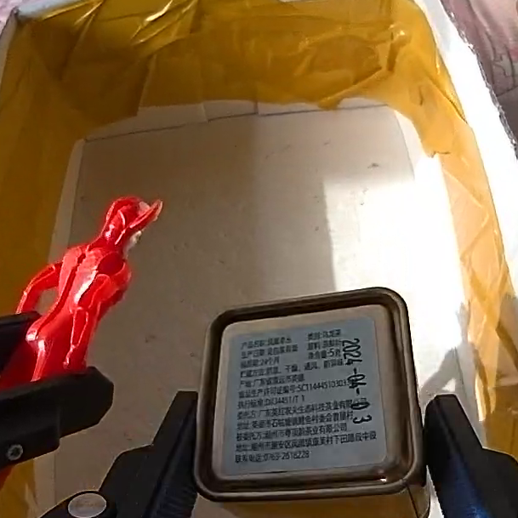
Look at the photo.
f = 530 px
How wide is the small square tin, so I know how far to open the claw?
46 millimetres

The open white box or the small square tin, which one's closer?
the small square tin

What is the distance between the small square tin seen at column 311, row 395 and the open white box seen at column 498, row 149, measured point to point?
121 millimetres

